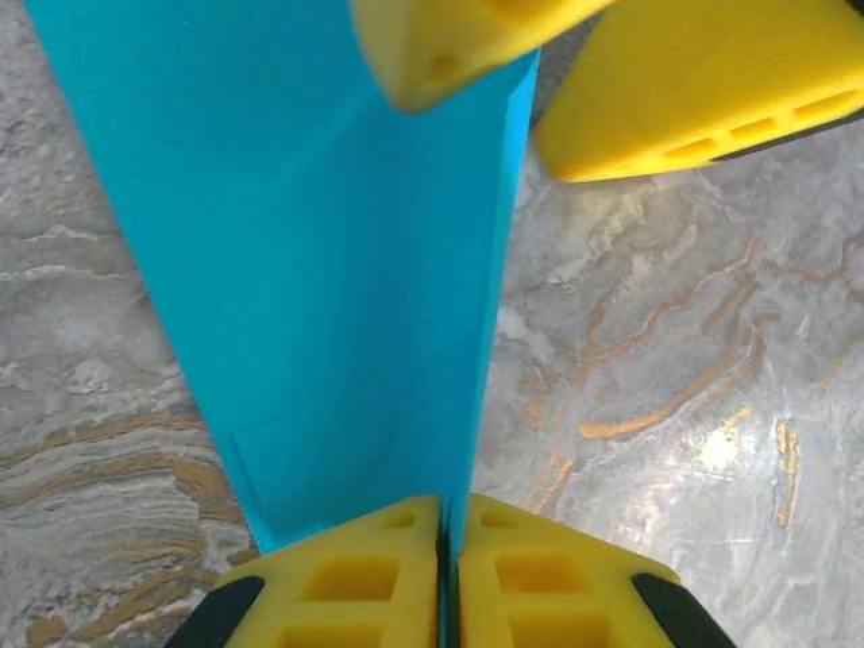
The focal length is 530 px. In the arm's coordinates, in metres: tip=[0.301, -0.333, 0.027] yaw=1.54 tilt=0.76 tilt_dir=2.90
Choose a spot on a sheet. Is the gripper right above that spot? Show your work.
Sheet: pixel (309, 270)
Where the gripper would land: (437, 520)
Offset right in the picture ≈ -0.027 m
Offset up in the picture ≈ 0.047 m
Picture right, in the arm's axes = (cos(yaw), sin(yaw)) = (cos(1.54), sin(1.54)) = (0.031, 1.000)
Picture up, in the arm's axes = (-sin(yaw), cos(yaw)) = (-1.000, 0.031)
Move = offset right × picture right + offset up × picture up = -0.027 × (0.031, 1.000) + 0.047 × (-1.000, 0.031) = (-0.048, -0.026) m
Goal = tip + move = (0.301, -0.333) + (-0.048, -0.026) = (0.253, -0.359) m
Distance to move = √((-0.048)² + (-0.026)²) = 0.055 m
Lined up (within 0.02 m)? 0.055 ≥ 0.02, so no
